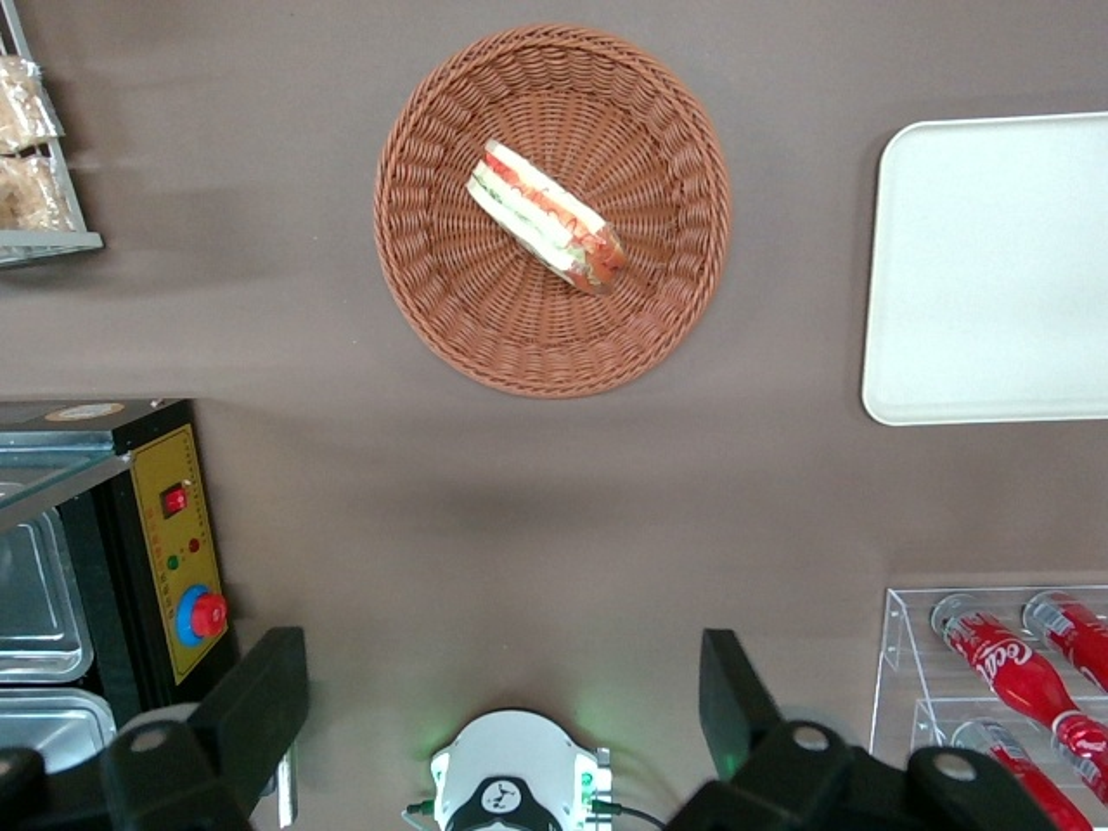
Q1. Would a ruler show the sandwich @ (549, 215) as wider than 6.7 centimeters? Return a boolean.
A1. False

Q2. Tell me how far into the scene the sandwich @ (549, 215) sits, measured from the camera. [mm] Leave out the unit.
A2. 501

